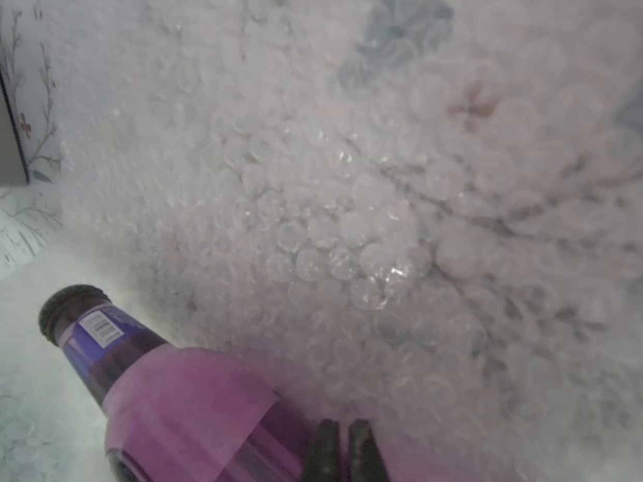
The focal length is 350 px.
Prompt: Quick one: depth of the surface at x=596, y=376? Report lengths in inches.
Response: That's 3.0 in.

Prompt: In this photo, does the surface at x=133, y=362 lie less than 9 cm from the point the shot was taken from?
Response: nope

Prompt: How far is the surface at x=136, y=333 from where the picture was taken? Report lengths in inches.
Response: Roughly 5.5 in from the viewpoint.

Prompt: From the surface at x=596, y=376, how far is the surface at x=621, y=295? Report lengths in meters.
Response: Roughly 0.020 m.

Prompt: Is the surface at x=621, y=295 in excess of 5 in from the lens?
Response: nope

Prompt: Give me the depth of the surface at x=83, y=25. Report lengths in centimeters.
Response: Estimated at 16.0 cm.

